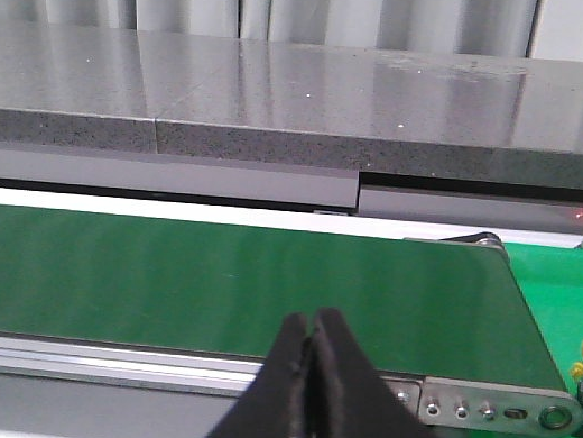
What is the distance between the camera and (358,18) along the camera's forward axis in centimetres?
112.1

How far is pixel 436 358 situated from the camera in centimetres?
30.2

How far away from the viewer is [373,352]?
305 mm

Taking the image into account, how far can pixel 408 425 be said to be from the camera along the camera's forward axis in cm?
7.3

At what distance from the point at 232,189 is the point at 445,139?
0.24 meters

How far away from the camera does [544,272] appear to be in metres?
0.50

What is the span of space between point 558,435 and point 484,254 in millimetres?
148

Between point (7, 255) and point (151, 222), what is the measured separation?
9.9cm

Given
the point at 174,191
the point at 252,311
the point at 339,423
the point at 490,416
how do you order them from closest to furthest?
the point at 339,423 → the point at 490,416 → the point at 252,311 → the point at 174,191

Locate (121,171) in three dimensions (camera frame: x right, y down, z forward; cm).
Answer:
(-19.1, -5.4, 62.8)

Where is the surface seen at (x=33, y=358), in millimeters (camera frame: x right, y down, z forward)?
(-142, 77, 313)

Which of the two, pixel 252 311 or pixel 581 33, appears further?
pixel 581 33

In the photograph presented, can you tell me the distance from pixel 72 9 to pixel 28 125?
2.287ft

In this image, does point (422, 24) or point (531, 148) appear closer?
point (531, 148)

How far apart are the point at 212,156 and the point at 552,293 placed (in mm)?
359

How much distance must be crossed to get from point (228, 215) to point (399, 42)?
28.46 inches

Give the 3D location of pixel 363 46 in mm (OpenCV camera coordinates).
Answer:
(150, -356, 1132)

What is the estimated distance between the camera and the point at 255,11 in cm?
112.2

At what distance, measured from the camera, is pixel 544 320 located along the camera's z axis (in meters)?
0.45

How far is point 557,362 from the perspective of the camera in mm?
411

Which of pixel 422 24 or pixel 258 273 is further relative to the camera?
pixel 422 24

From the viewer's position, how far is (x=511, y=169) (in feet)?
1.85

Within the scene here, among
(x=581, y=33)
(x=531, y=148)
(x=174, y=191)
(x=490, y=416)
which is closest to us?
(x=490, y=416)
